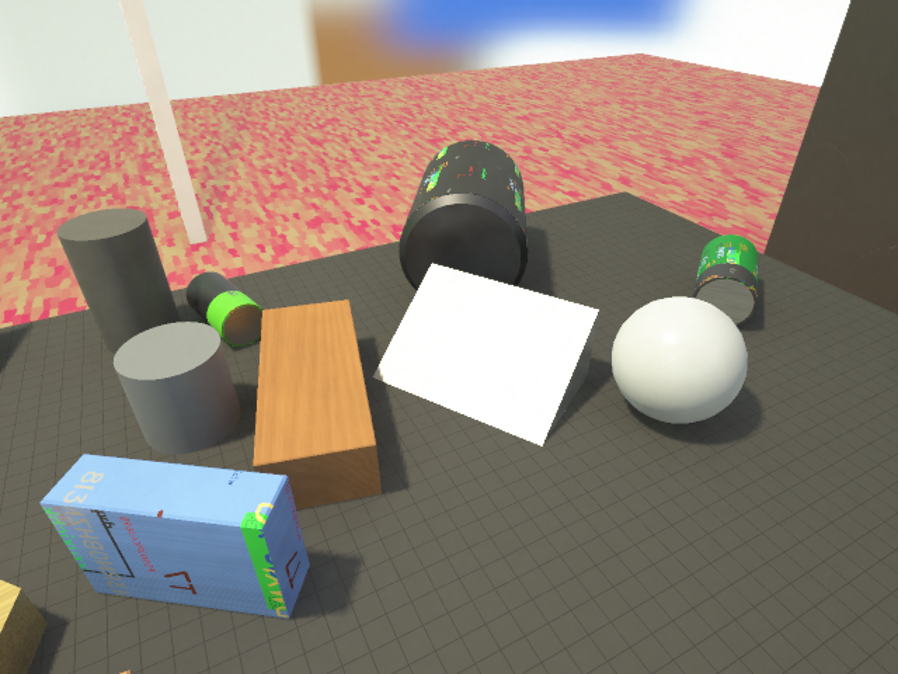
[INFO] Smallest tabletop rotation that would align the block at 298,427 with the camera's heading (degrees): 13 deg
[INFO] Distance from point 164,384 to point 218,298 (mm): 93 millimeters
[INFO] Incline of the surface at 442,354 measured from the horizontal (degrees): 34 deg
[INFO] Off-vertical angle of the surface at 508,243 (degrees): 0 deg
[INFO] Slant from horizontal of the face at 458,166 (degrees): 10 deg
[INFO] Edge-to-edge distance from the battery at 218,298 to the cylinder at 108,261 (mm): 7 millimeters
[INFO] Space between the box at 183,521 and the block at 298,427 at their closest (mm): 19 millimeters
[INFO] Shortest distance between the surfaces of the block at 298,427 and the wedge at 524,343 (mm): 6 millimeters
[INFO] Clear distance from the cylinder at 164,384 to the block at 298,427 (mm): 14 millimeters
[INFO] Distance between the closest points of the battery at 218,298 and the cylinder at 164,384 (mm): 32 millimeters
